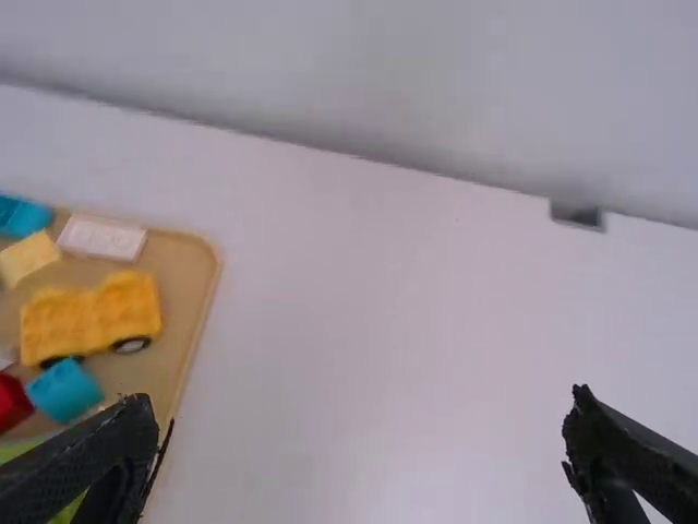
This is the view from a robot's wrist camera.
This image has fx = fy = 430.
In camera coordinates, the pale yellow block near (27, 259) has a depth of 33cm.
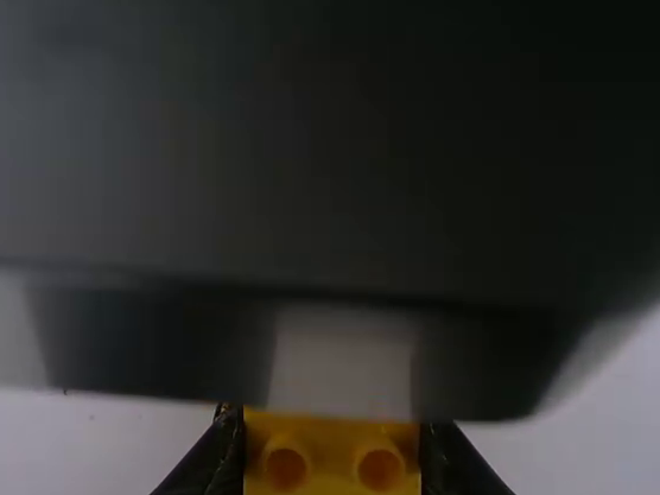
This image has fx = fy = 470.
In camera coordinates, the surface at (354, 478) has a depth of 8cm.
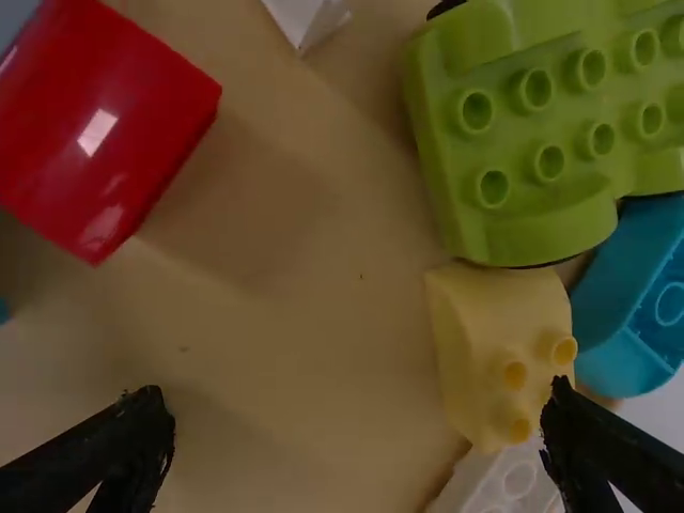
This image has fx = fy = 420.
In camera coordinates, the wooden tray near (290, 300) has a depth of 10cm.
